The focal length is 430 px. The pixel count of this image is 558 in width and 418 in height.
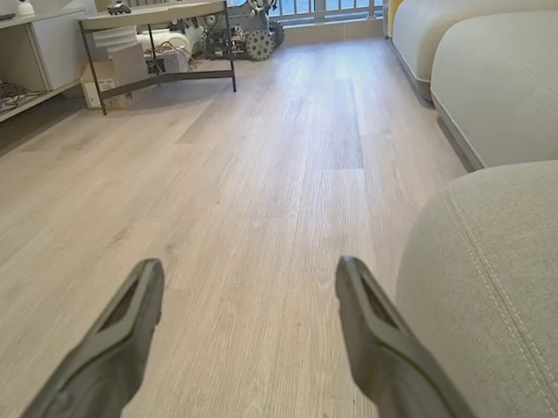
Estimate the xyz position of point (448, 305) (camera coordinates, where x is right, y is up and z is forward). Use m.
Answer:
(0.145, -0.083, 0.388)

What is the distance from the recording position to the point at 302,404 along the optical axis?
0.673m

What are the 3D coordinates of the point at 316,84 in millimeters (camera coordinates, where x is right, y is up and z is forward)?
(202, 677, 2398)

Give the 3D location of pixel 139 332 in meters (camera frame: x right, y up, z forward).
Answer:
(-0.031, -0.028, 0.096)

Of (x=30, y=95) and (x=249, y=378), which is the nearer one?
(x=249, y=378)

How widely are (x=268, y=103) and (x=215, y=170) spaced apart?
2.527ft

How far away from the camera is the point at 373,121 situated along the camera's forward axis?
177.7 centimetres

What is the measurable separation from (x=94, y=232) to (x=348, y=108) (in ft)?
4.069

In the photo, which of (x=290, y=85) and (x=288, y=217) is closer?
(x=288, y=217)

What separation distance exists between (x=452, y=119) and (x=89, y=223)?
44.44 inches

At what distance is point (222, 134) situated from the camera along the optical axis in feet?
5.971

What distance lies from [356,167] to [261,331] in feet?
2.448

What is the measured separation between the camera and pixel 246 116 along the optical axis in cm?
199.4

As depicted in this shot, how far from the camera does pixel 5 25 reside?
1830mm

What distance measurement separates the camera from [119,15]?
2.292 meters

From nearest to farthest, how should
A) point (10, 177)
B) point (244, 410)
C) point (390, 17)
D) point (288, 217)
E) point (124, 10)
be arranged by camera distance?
point (244, 410)
point (288, 217)
point (10, 177)
point (124, 10)
point (390, 17)

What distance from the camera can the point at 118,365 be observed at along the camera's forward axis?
8.8 centimetres

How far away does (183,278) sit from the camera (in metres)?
0.974

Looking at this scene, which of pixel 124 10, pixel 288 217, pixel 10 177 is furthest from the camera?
pixel 124 10

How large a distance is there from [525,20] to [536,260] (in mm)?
1256

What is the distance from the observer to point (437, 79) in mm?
1580

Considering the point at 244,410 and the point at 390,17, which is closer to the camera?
the point at 244,410

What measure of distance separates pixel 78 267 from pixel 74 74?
1.604 m
